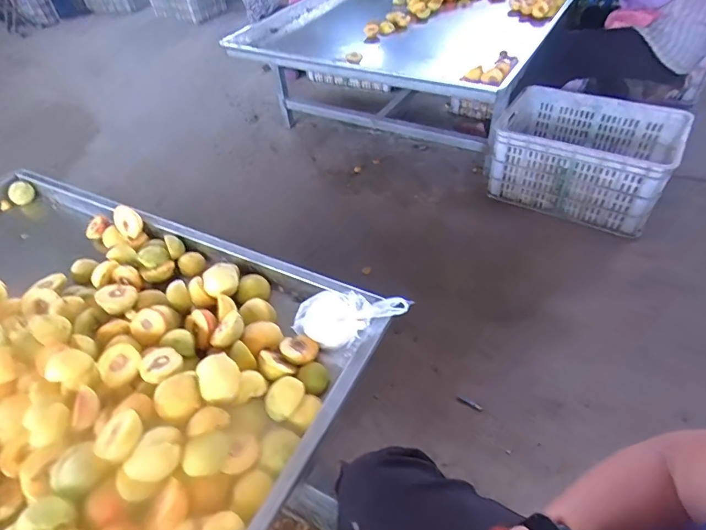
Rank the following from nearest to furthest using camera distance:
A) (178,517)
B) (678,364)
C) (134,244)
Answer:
(178,517)
(134,244)
(678,364)

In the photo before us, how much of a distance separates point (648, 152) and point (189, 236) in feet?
5.478

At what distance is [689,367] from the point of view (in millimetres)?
1194

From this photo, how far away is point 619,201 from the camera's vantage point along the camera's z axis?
4.792 feet

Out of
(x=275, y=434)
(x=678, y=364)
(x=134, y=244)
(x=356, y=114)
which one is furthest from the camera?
(x=356, y=114)

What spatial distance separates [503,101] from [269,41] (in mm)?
1120

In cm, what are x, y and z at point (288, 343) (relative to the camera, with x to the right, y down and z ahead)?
(-10.5, 12.8, 71.8)

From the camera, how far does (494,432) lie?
1.049 m

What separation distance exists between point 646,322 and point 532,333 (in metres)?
0.322

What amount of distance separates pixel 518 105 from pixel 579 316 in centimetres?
112.7

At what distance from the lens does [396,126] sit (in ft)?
7.002

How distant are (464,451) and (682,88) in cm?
181.4

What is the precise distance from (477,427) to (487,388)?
0.345ft

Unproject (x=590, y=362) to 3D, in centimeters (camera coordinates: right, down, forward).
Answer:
(66.7, 27.5, 123.9)

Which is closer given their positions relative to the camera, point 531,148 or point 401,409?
point 401,409

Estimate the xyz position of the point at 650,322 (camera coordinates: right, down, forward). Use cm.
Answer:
(84.9, 16.3, 125.6)

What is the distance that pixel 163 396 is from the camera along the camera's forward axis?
2.024 feet

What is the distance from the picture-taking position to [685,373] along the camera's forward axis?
119.7cm

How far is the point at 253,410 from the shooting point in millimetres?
642

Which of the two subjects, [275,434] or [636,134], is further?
[636,134]

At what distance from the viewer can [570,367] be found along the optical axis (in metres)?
1.235

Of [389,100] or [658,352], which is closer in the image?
[658,352]

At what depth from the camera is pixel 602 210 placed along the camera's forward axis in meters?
1.524
